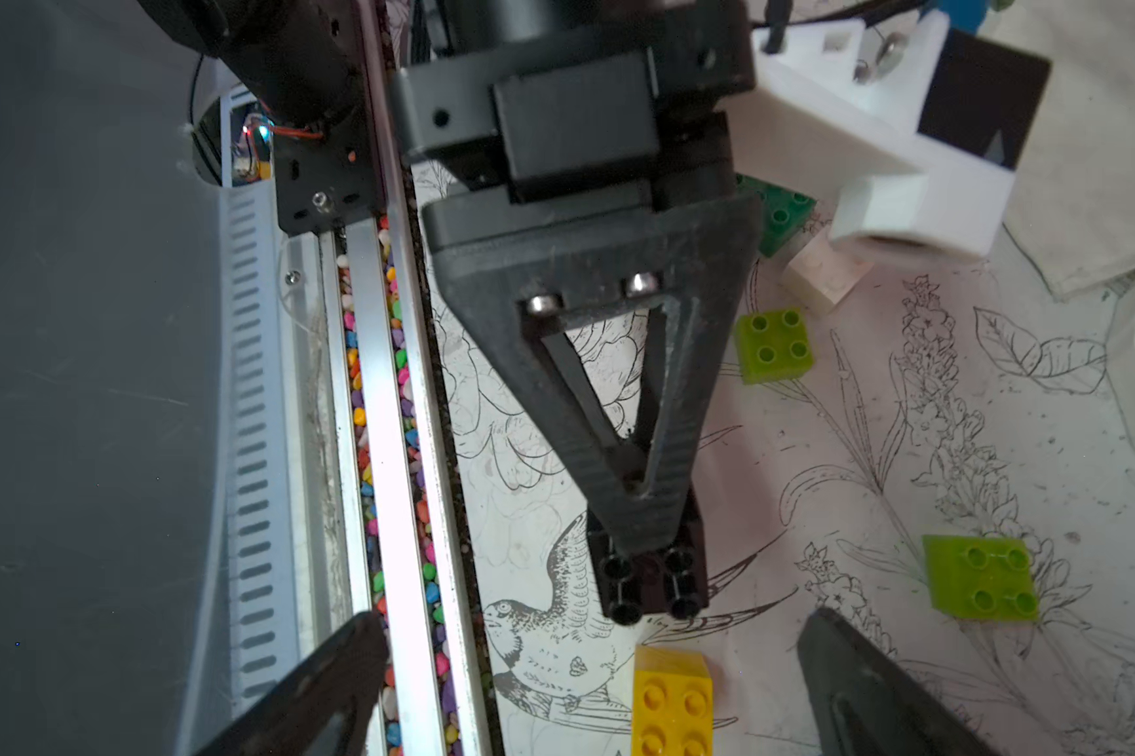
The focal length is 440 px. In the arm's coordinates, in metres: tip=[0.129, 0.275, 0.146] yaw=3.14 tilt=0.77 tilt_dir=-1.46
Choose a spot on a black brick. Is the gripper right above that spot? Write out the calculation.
Black brick: pixel (647, 593)
Going straight down, the gripper lands at: (605, 614)
Gap right in the image ≈ 0.012 m
Gap up in the image ≈ 0.005 m
Image right, in the arm's axes = (cos(yaw), sin(yaw)) = (cos(3.14), sin(3.14)) = (-1.000, 0.002)
Image up, in the arm's axes = (-sin(yaw), cos(yaw)) = (-0.002, -1.000)
Move = gap right · image right + gap up · image up = 0.012 · (-1.000, 0.002) + 0.005 · (-0.002, -1.000) = (-0.012, -0.005) m
Target = tip + move = (0.129, 0.275) + (-0.012, -0.005) = (0.117, 0.270) m
Distance to move = √((-0.012)² + (-0.005)²) = 0.013 m
Lined up (within 0.02 m)? 0.013 < 0.02, so yes
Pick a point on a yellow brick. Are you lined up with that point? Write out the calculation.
Yellow brick: pixel (672, 712)
Going straight down, the gripper lands at: (605, 614)
Gap right in the image ≈ 0.021 m
Gap up in the image ≈ -0.043 m
Image right, in the arm's axes = (cos(yaw), sin(yaw)) = (cos(3.14), sin(3.14)) = (-1.000, 0.002)
Image up, in the arm's axes = (-sin(yaw), cos(yaw)) = (-0.002, -1.000)
Move = gap right · image right + gap up · image up = 0.021 · (-1.000, 0.002) + (-0.043) · (-0.002, -1.000) = (-0.021, 0.043) m
Target = tip + move = (0.129, 0.275) + (-0.021, 0.043) = (0.108, 0.318) m
Distance to move = √((-0.021)² + 0.043²) = 0.048 m
Lined up (within 0.02 m)? 0.048 ≥ 0.02, so no
